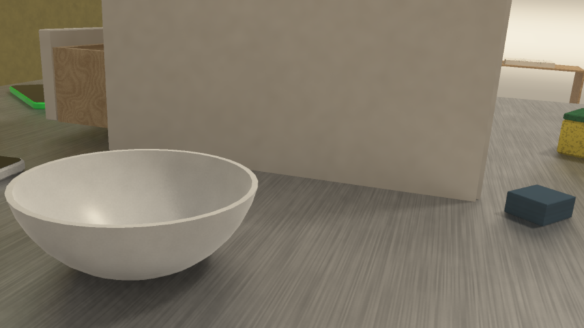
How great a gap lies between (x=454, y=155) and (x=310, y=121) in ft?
0.357

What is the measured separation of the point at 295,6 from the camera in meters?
0.388

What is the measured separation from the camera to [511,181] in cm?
43.7

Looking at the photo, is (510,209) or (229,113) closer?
(510,209)

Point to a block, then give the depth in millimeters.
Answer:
(540, 204), 345 millimeters

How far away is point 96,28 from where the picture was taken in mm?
542

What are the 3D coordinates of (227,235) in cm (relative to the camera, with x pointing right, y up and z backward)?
(-3.0, -3.4, -25.0)

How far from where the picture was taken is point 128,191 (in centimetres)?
31.5

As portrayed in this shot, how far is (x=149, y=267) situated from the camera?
0.759 ft

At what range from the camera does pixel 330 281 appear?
0.263 metres

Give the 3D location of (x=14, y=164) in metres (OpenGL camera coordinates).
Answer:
(-0.204, 0.000, -0.391)

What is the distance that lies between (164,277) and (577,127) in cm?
43.9

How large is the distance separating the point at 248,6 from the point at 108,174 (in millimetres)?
169

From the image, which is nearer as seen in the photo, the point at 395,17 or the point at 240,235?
the point at 240,235

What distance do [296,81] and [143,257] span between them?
216mm

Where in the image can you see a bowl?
(132, 201)

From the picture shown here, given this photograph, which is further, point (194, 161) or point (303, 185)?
point (303, 185)

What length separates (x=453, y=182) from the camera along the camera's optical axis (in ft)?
1.269

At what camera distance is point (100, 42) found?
549 mm
